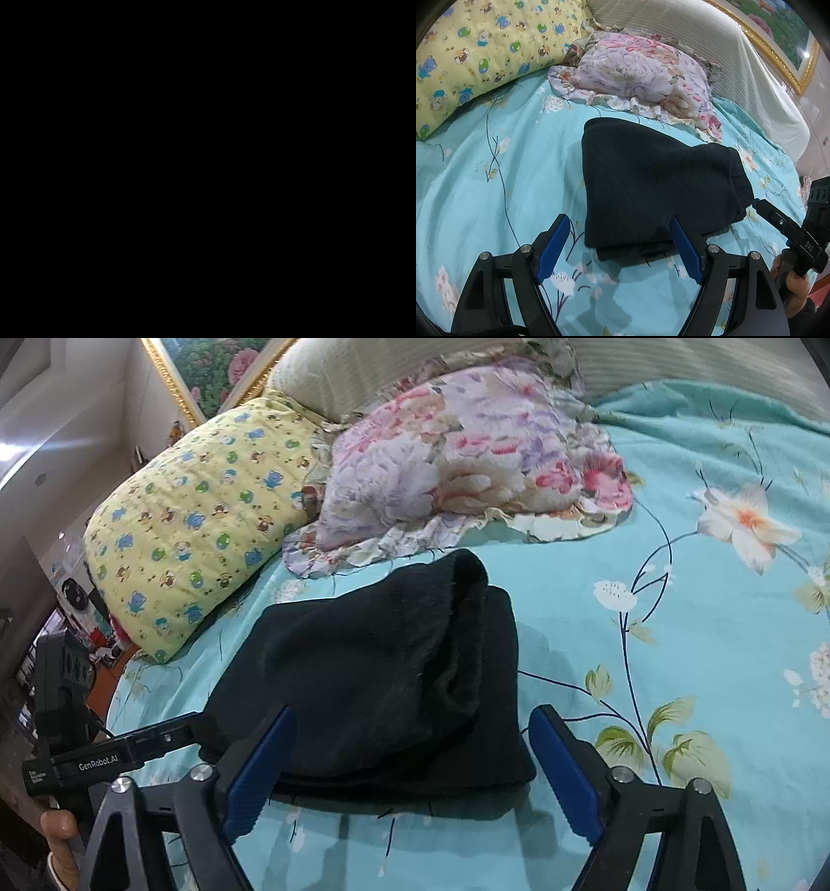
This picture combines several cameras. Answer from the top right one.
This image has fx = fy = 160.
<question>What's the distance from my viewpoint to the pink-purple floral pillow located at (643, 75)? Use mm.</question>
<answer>The depth is 309 mm.</answer>
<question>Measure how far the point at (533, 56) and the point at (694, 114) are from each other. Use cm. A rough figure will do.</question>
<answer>Straight line: 40 cm.</answer>
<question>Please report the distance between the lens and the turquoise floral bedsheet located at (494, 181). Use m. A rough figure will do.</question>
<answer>Around 0.15 m.</answer>
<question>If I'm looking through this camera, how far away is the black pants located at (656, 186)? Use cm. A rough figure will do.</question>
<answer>I'd estimate 16 cm.</answer>
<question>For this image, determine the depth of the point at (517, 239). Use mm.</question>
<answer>The camera is 133 mm from the point at (517, 239).</answer>
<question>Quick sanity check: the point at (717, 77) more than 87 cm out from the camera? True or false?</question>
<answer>False</answer>
